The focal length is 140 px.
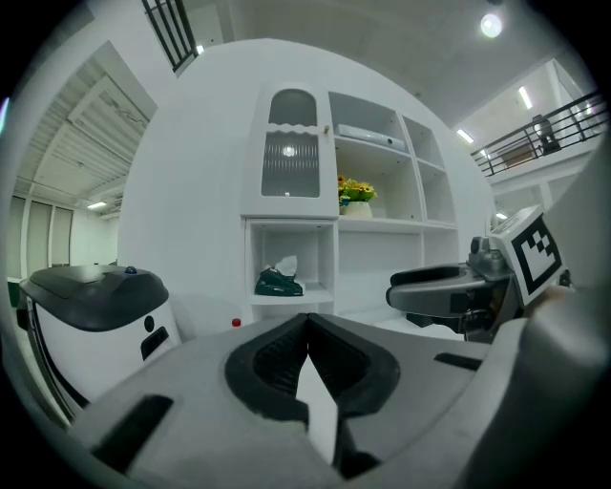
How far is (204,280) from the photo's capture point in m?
0.623

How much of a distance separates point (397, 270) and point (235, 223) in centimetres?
90.8

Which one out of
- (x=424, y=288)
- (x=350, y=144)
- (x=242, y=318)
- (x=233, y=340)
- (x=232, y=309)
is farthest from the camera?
(x=232, y=309)

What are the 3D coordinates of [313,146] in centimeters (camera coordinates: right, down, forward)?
(2.7, -33.3, 43.8)

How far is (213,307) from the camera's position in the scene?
24.37 inches

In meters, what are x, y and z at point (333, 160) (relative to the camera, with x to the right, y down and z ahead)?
(0.094, -0.279, 0.441)

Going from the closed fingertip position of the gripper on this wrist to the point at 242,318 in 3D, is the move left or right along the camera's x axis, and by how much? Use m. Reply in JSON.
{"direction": "left", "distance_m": 0.201}

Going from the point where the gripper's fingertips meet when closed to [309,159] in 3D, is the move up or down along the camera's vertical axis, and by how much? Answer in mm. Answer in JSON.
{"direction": "up", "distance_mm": 333}

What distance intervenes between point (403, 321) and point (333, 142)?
92.4 centimetres

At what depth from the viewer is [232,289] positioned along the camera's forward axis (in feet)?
2.078

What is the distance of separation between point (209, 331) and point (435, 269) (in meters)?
0.923

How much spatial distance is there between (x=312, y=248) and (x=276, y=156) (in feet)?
1.359

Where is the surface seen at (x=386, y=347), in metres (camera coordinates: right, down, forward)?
(0.037, 0.048, 0.053)

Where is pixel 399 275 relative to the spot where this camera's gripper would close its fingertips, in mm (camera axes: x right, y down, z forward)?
(127, -8, 74)

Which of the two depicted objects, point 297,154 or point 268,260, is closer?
point 297,154

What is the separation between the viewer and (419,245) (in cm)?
77.8

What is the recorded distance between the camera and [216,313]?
0.618 meters

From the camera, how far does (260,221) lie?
41.6cm

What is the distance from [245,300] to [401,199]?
0.784 meters

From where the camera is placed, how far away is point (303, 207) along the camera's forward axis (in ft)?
1.371

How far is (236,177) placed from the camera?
0.661 m

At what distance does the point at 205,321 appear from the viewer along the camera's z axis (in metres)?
0.609

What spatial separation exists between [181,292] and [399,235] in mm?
1250

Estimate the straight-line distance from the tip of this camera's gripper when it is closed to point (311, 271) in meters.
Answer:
0.559

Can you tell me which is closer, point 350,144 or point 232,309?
point 350,144

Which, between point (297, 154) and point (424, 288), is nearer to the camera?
point (424, 288)

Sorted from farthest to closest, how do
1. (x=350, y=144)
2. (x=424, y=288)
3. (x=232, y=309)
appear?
(x=232, y=309) > (x=350, y=144) > (x=424, y=288)
